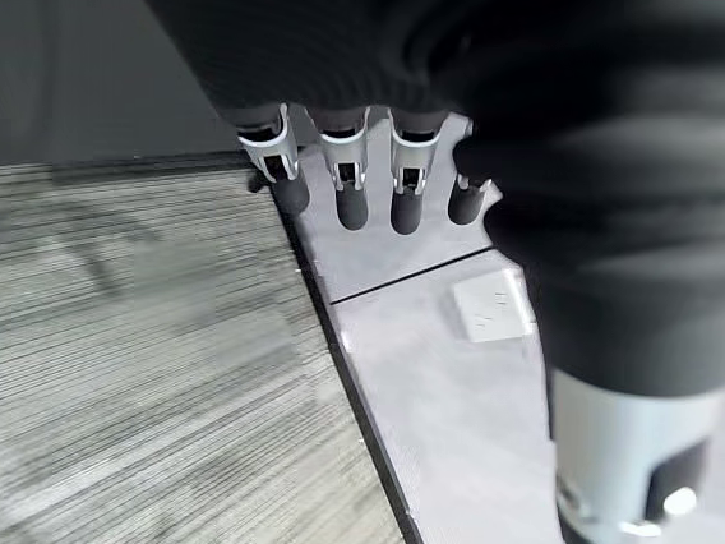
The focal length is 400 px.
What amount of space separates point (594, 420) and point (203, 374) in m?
0.603

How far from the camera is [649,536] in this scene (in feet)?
0.291

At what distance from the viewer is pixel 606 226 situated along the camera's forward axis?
2.43 inches

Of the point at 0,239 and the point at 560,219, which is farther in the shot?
the point at 0,239

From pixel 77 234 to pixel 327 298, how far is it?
0.366 m

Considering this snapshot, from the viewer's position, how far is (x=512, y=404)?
493mm

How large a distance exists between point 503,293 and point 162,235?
0.498 m

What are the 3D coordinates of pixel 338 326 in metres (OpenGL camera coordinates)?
(-0.042, -0.097, -0.715)

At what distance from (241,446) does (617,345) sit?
2.082 ft

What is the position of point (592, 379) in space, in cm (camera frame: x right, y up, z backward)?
(5.0, -2.3, -8.4)

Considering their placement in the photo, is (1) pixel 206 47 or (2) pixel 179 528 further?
(2) pixel 179 528

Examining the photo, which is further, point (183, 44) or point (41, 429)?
point (41, 429)

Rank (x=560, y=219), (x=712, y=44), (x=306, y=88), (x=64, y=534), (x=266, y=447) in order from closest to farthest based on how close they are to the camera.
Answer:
(x=712, y=44)
(x=560, y=219)
(x=306, y=88)
(x=64, y=534)
(x=266, y=447)

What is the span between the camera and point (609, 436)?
0.087 m

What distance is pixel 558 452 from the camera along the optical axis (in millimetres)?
103

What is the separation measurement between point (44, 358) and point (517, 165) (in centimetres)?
61.9

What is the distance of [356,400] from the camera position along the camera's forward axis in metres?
0.723

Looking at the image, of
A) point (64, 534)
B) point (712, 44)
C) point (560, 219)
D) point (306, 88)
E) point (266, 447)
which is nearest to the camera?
point (712, 44)

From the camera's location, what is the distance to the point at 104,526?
0.499 m

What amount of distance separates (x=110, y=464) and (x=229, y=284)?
0.928 feet

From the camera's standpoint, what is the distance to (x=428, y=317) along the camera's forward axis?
56.3 centimetres

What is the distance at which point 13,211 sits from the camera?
0.536 m

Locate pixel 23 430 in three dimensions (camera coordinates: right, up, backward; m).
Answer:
(-0.390, -0.184, -0.483)
